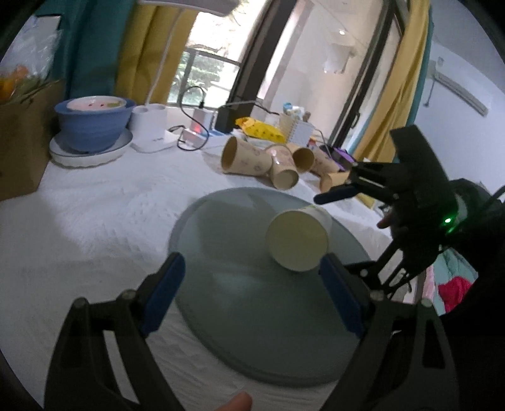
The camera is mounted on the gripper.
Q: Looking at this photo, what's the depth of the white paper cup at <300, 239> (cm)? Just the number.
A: 20.4
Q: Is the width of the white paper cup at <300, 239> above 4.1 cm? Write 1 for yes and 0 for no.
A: 1
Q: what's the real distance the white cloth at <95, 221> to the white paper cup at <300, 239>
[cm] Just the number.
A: 23.6
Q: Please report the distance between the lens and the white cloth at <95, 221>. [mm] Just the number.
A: 167
